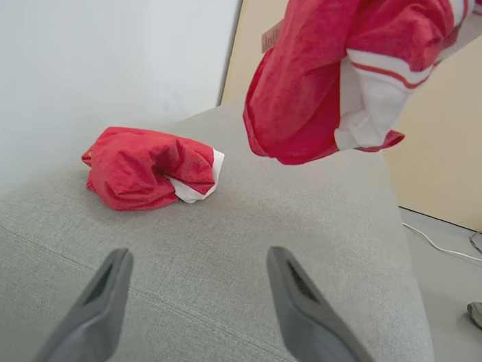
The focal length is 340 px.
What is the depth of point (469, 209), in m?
1.489
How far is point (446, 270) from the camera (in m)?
1.265
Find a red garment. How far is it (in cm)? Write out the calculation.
Location: (153, 166)
Edge pixels: (89, 166), (217, 177)
Span in the image = √((217 - 89)² + (177 - 166)²) = 128 px
Actual span ≈ 15.2 cm
Depth = focal length · actual span / span in the image = 340 · 15.2 / 128 = 40.4 cm
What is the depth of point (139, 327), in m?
0.323
